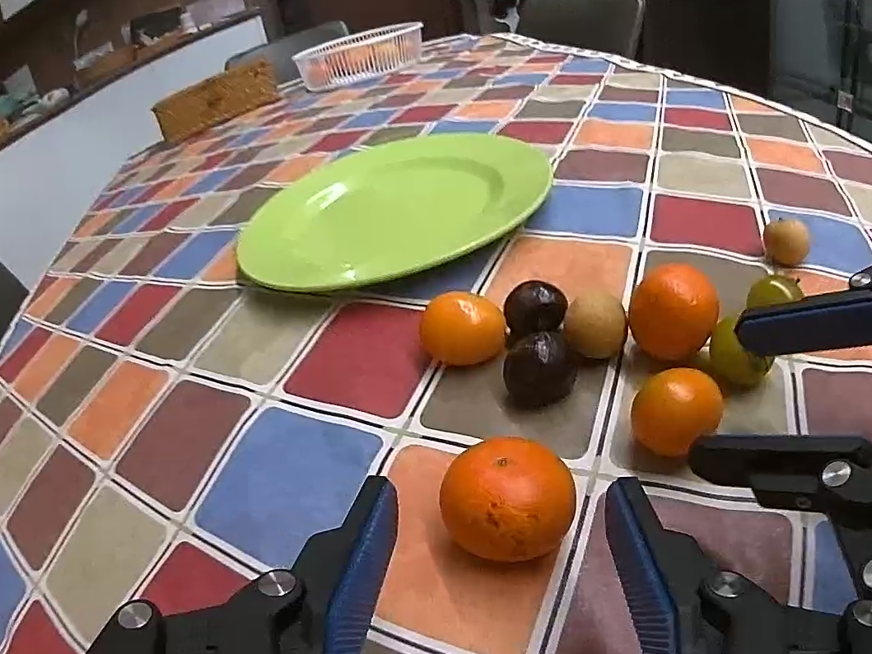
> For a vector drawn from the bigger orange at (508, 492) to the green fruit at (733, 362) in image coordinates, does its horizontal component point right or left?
Right
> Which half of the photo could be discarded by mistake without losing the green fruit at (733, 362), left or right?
Left
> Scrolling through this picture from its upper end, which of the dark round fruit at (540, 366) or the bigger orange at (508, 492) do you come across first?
The dark round fruit
